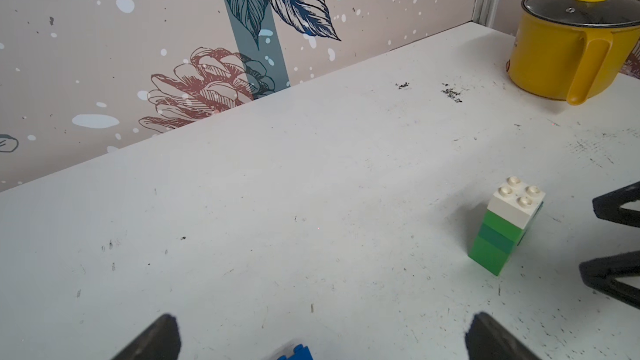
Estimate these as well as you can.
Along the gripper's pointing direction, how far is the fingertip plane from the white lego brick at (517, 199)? 15.0 centimetres.
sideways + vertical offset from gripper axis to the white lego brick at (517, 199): The in-plane displacement from the gripper axis to the white lego brick at (517, 199) amounts to 16.9 centimetres to the right and 5.6 centimetres down.
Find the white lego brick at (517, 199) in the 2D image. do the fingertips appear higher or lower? In the 2D image, the fingertips appear lower than the white lego brick at (517, 199).
